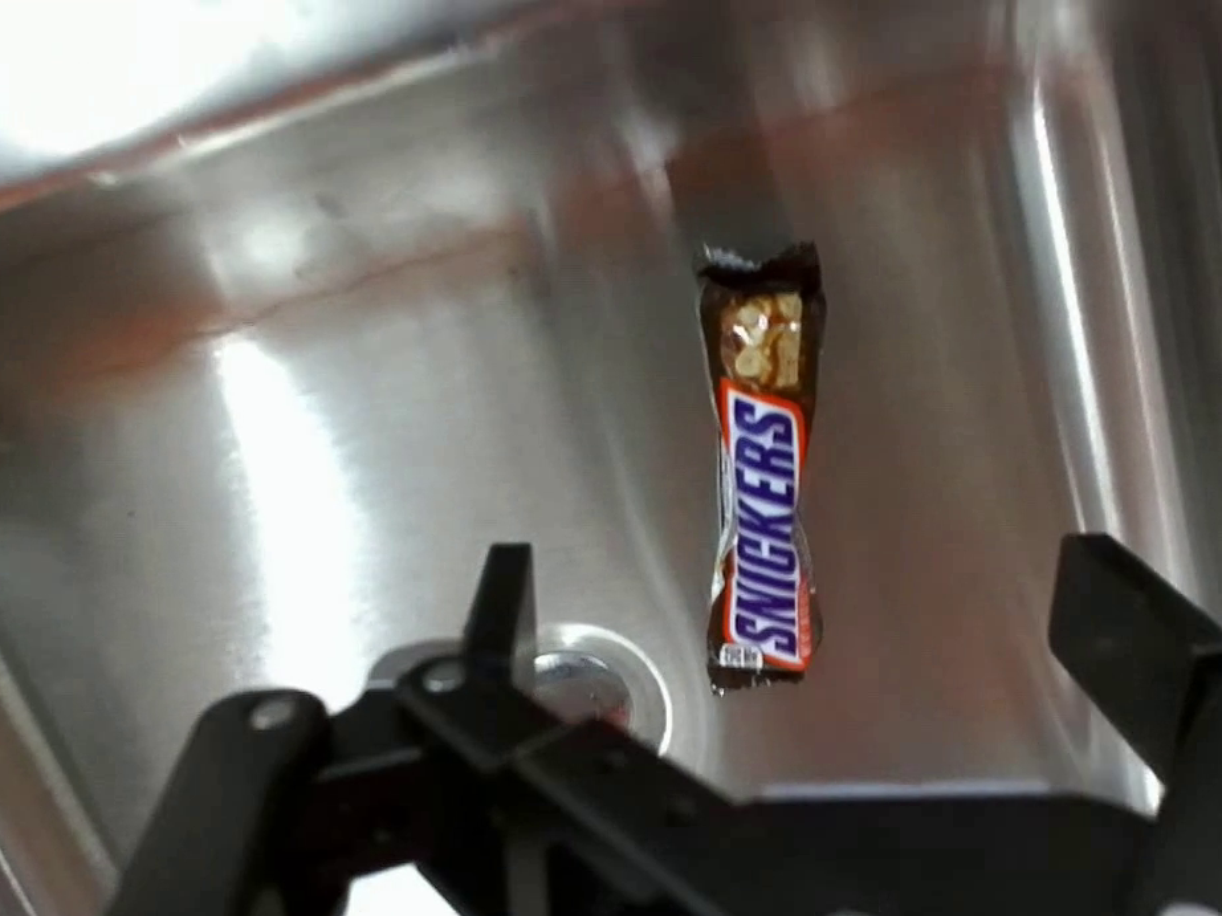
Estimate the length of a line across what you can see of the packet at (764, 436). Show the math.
Actual span ≈ 12.0 cm
Edges: (760, 262), (771, 680)
Apparent span = √((771 − 760)² + (680 − 262)²) = 418 px
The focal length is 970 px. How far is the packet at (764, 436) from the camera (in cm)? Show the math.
Depth = focal length × actual span / apparent span = 970 × 12.0 / 418 = 27.8 cm
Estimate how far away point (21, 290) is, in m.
0.27
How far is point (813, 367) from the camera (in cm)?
26.3
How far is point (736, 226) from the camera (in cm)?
26.6
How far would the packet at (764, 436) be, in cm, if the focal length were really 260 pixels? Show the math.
Depth = focal length × actual span / apparent span = 260 × 12.0 / 418 = 7.5 cm
